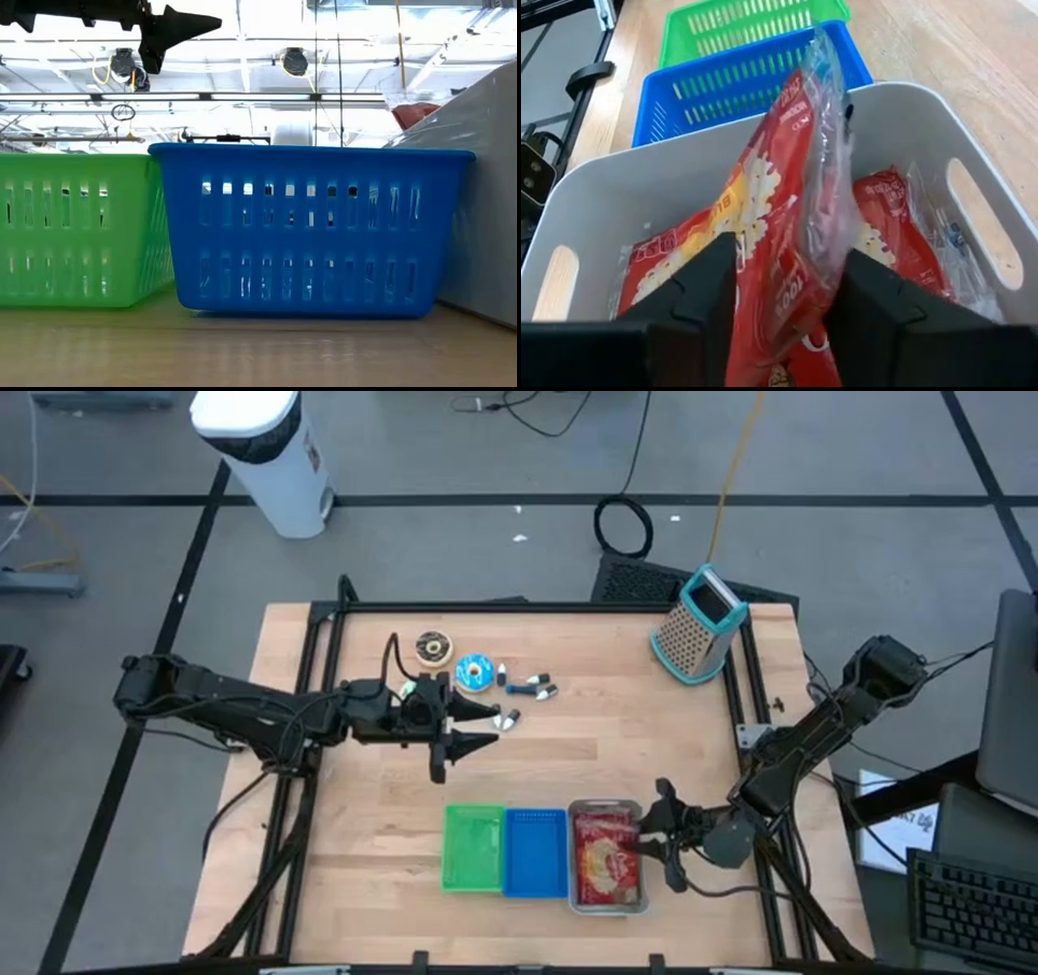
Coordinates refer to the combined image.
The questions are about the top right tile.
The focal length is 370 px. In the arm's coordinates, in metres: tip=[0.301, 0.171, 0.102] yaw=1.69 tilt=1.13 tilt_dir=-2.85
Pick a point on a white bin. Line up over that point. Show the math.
White bin: at (1011, 227)
Going straight down, the gripper lands at: (773, 246)
Error right in the picture ≈ 0.074 m
Error up in the picture ≈ 0.012 m
Picture right, in the arm's axes = (cos(yaw), sin(yaw)) = (cos(1.69), sin(1.69)) = (-0.119, 0.993)
Picture up, in the arm's axes = (-sin(yaw), cos(yaw)) = (-0.993, -0.119)
Move = error right × picture right + error up × picture up = 0.074 × (-0.119, 0.993) + 0.012 × (-0.993, -0.119) = (-0.021, 0.072) m
Goal = tip + move = (0.301, 0.171) + (-0.021, 0.072) = (0.280, 0.243) m
Length of the move = √((-0.021)² + 0.072²) = 0.075 m
Lined up already (within 0.02 m)? 0.075 ≥ 0.02, so no
